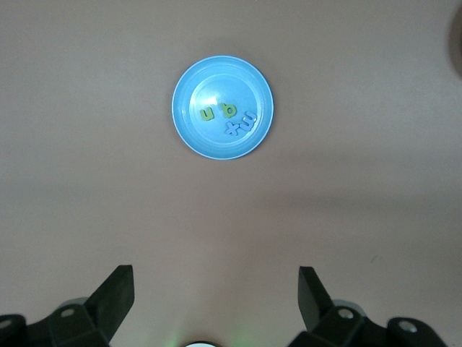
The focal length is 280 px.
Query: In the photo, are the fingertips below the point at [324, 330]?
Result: no
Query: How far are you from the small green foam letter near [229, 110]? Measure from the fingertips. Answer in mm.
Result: 445
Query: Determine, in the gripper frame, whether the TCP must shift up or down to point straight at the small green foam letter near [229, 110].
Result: up
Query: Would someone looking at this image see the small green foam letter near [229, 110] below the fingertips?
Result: no
